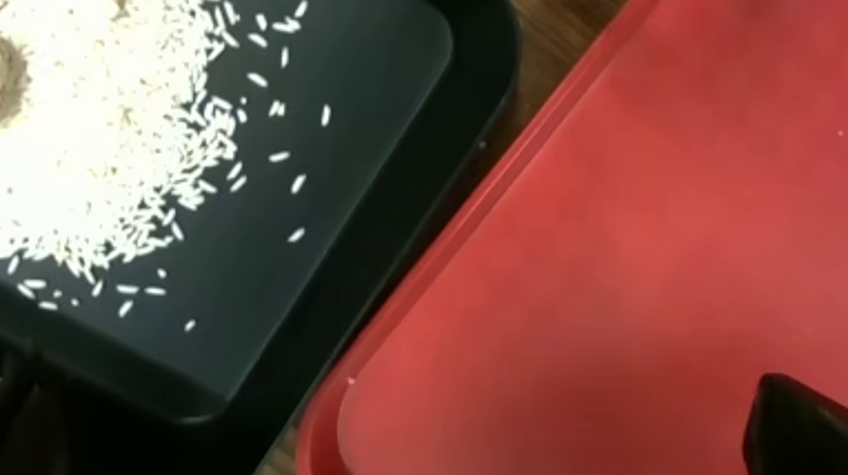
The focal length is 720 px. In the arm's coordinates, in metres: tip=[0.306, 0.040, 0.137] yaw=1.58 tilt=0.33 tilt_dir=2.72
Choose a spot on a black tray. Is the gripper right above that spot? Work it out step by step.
Black tray: pixel (183, 398)
Going straight down, the gripper lands at: (338, 191)
Gap right in the picture ~ -0.053 m
Gap up in the picture ~ -0.073 m
Picture right, in the arm's axes = (cos(yaw), sin(yaw)) = (cos(1.58), sin(1.58)) = (-0.009, 1.000)
Picture up, in the arm's axes = (-sin(yaw), cos(yaw)) = (-1.000, -0.009)
Move = gap right * picture right + gap up * picture up = -0.053 * (-0.009, 1.000) + (-0.073) * (-1.000, -0.009) = (0.073, -0.052) m
Target = tip + move = (0.306, 0.040) + (0.073, -0.052) = (0.379, -0.012) m
Distance to move = sqrt(0.073**2 + (-0.052)**2) = 0.090 m
Lined up (within 0.02 m)? 0.090 >= 0.02, so no
